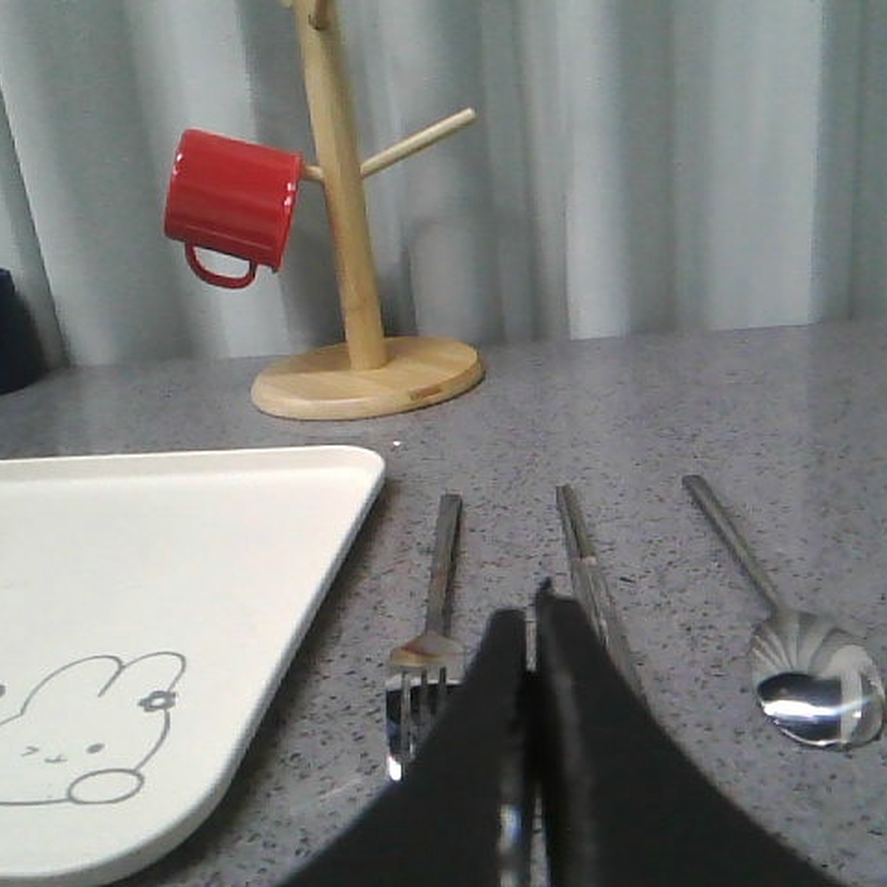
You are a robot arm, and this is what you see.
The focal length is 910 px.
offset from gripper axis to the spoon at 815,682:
8.3cm right and 9.6cm down.
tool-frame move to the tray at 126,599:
15.6cm left, 11.6cm down and 20.6cm forward.
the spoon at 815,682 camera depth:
27.0cm.
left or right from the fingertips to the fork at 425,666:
Left.
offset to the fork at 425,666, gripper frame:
3.1cm left, 8.7cm down and 12.3cm forward.
